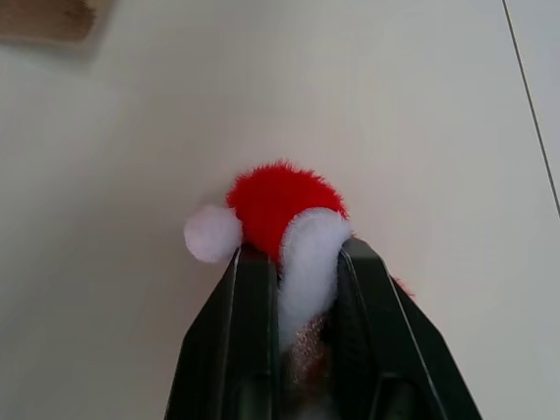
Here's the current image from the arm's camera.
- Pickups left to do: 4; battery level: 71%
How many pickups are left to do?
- 4 pickups
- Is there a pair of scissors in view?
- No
- Checking: how far is the surface at (368,340) from my camera right now?
- Roughly 0.06 meters.
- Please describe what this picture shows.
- Two dark gripper fingers are around a fuzzy red and white toy that looks like it has a Santa hat. It is over a pale, plain surface with a thin dark line on the right. Part of a brown object shows in the top left corner.
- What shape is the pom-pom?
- Round, like a ball
- depth from camera for the red-and-white Santa plush toy located at (283,210)
- Roughly 0.08 meters.
